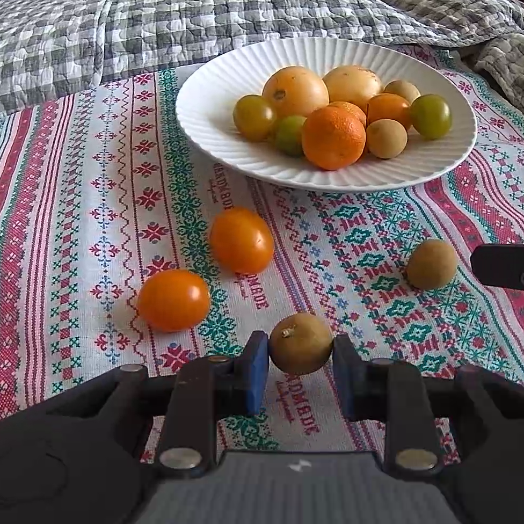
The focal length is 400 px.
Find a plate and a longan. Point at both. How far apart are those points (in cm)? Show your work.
Plate: pixel (215, 136), depth: about 24.2 cm
Longan: pixel (301, 343), depth: about 14.4 cm
Gap across the image: about 11.9 cm
Depth gap = 24.2 - 14.4 = 9.8 cm
Total distance = sqrt(gap across the image^2 + depth gap^2) = sqrt(11.9^2 + 9.8^2) = 15.4 cm
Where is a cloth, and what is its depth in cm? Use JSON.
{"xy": [43, 259], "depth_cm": 20.7}
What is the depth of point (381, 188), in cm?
20.0
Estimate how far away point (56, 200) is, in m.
0.240
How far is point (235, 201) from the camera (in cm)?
24.5
